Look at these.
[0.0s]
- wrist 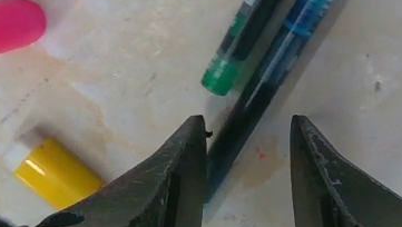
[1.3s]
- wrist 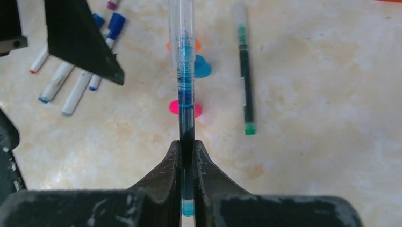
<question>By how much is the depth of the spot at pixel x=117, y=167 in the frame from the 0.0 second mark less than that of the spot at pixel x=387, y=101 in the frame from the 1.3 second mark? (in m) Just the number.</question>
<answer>0.033</answer>
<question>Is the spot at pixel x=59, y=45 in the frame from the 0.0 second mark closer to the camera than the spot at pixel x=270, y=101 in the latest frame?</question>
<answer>yes</answer>
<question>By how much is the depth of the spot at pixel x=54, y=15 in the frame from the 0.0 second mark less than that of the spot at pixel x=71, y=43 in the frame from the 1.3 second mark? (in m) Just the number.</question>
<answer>0.029</answer>
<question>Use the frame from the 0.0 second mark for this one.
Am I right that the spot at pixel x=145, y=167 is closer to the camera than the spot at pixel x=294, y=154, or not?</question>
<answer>yes</answer>
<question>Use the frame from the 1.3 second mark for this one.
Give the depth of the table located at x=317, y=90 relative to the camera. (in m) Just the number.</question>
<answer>0.222</answer>
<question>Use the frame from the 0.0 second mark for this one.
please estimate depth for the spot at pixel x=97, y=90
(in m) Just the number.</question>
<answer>0.163</answer>
